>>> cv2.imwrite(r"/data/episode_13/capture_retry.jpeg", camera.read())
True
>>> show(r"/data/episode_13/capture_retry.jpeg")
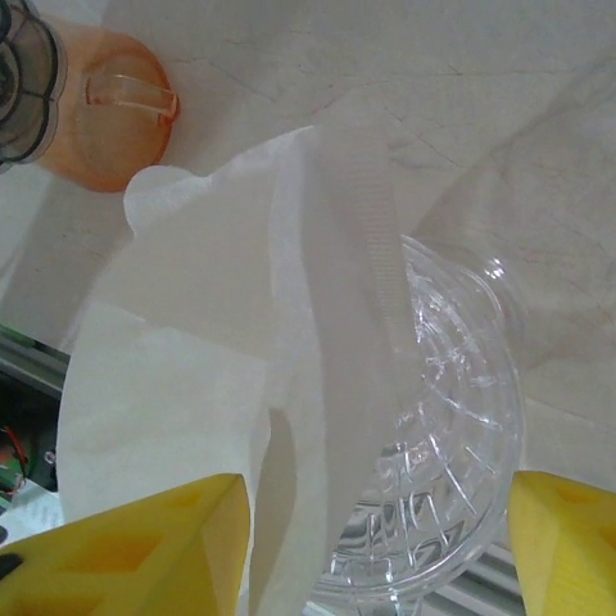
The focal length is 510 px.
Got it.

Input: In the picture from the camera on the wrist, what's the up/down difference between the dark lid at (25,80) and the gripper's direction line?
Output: 6.5 cm up
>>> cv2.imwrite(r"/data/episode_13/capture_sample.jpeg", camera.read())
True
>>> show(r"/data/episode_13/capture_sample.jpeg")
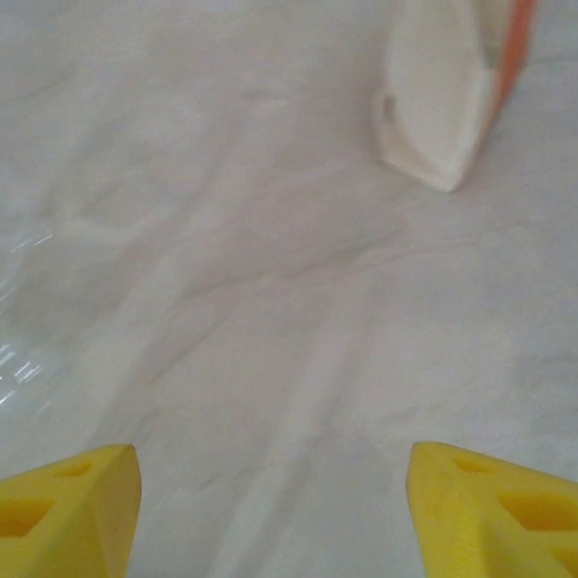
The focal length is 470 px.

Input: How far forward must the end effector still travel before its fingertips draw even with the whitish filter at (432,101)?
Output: 23.9 cm
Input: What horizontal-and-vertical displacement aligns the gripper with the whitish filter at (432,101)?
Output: 10.0 cm to the right; 4.9 cm up
